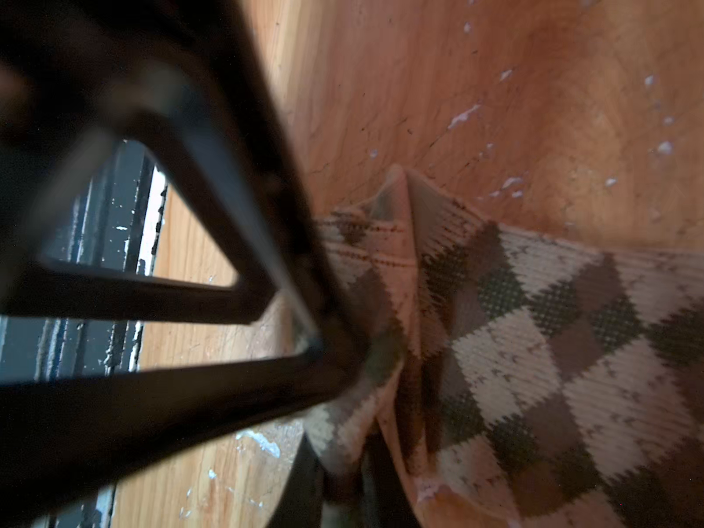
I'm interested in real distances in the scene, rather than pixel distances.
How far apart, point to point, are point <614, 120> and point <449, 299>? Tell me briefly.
They're about 75 millimeters apart.
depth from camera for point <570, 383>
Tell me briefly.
The camera is 88 millimeters from point <570, 383>.
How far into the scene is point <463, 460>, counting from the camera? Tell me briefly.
I'd estimate 95 millimeters.
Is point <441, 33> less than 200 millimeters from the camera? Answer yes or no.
yes
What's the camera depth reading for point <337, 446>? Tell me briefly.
71 millimeters.
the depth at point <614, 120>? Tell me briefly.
It's about 97 millimeters away.
